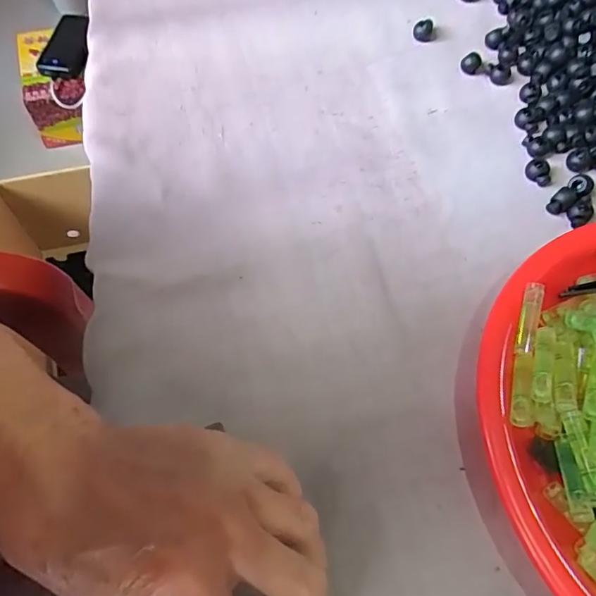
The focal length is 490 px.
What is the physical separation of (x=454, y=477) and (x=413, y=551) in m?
0.042

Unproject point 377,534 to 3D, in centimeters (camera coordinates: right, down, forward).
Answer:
(3.8, 11.5, 23.9)

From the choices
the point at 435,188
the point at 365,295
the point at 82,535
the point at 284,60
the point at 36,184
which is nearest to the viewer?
the point at 82,535

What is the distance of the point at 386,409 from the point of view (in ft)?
0.857

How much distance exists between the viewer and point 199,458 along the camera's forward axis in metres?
0.201

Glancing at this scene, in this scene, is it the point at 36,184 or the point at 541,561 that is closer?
the point at 541,561

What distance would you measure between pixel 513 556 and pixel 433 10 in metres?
0.427

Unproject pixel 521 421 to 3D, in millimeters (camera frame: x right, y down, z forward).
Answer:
(112, 62, 248)

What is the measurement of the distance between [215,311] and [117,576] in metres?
0.147

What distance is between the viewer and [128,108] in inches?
14.17

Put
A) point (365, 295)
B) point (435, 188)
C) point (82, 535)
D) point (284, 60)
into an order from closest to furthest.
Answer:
point (82, 535), point (365, 295), point (435, 188), point (284, 60)

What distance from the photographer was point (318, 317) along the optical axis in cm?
28.9

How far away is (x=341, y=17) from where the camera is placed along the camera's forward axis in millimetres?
426

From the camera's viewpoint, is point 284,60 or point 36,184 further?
point 36,184

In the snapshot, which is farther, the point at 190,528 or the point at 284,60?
the point at 284,60

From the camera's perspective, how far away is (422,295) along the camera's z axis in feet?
0.998

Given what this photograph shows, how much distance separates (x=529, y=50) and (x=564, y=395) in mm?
301

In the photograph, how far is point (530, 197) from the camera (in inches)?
13.53

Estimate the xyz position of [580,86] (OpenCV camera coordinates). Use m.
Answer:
(0.212, -0.159, 0.370)

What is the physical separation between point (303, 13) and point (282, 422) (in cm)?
35.9

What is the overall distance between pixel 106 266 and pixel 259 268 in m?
0.089

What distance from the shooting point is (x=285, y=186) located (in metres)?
0.334

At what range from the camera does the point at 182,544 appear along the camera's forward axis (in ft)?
0.557
